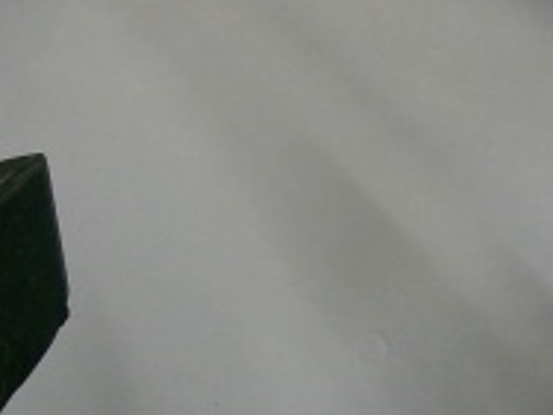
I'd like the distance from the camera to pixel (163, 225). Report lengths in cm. Close to 16.9 centimetres.
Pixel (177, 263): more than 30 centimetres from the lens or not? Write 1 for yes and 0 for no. 0
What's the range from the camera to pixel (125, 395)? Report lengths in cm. That's 15.0 centimetres.
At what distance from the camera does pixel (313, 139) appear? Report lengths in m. It's roughly 0.168 metres from the lens.
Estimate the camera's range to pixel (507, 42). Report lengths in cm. Approximately 16.4 centimetres.
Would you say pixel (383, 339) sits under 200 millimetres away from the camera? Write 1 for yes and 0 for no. 1
